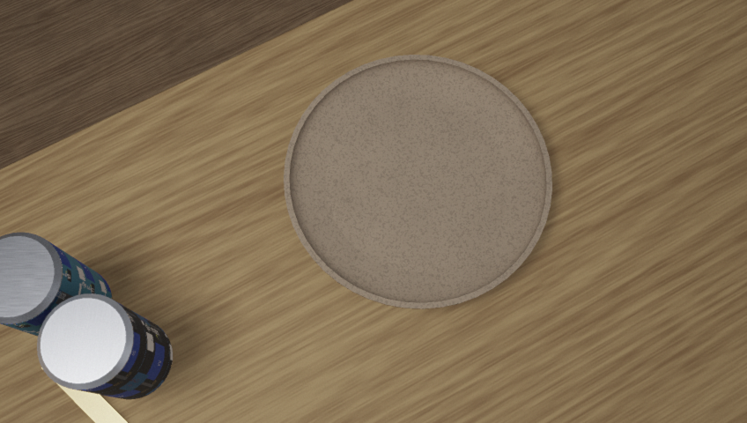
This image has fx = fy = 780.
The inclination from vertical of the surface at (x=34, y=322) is 1°.
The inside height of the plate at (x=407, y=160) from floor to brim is 18 mm.
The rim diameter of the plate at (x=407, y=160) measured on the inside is 224 mm.
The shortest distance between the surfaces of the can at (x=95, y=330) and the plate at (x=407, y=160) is 135 mm.
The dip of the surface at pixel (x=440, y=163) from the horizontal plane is 0°.
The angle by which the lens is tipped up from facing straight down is 17°.
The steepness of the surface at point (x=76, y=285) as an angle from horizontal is 90°.
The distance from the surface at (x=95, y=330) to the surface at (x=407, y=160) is 304 mm.
